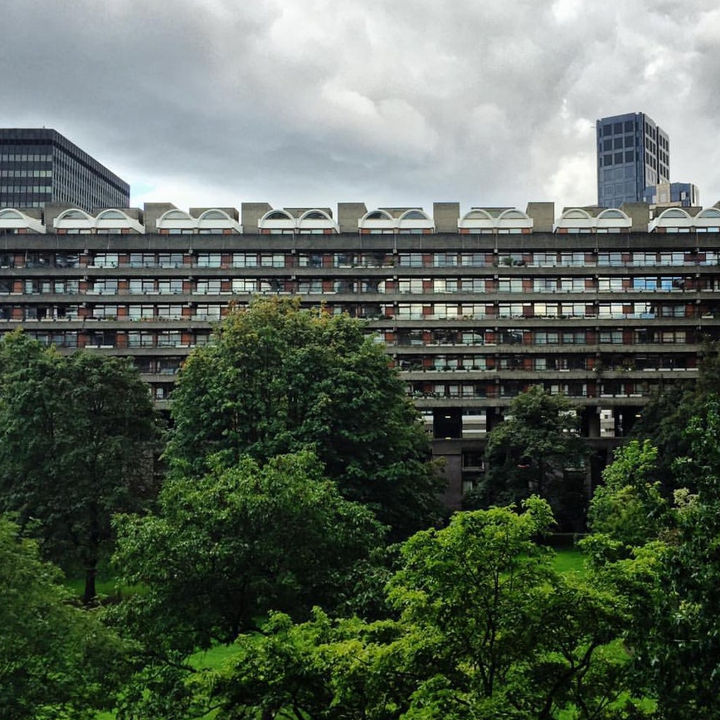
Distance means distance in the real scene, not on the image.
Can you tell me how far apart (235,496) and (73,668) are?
833cm

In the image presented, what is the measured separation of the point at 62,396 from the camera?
52.8 metres

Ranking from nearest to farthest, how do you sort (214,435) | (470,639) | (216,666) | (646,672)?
1. (646,672)
2. (470,639)
3. (216,666)
4. (214,435)

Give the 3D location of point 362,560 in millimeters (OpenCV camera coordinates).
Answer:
(98, 6842, 32059)

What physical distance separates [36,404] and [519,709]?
130ft

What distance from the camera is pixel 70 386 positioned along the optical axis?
5310 cm

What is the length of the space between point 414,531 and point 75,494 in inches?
731

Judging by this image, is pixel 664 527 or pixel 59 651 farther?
pixel 664 527

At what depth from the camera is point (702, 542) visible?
57.7 ft

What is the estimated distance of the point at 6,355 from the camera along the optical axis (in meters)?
61.1

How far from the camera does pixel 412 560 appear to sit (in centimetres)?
2233

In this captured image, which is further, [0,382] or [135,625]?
[0,382]

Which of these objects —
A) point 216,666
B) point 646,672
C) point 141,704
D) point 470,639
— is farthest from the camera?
point 216,666

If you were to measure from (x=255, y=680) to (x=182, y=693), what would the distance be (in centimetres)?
350

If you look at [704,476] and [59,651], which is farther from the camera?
[59,651]

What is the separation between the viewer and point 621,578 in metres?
21.8

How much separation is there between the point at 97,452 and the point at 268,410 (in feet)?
33.3

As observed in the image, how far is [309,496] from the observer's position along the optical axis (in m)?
30.7

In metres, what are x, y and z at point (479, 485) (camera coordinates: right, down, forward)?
(9.22, 9.74, 72.85)

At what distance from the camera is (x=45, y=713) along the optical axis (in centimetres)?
2270

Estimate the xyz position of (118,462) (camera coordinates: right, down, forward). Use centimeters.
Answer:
(-1369, 580, 5297)

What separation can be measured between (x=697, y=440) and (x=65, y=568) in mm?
40451

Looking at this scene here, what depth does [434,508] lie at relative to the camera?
53.7m
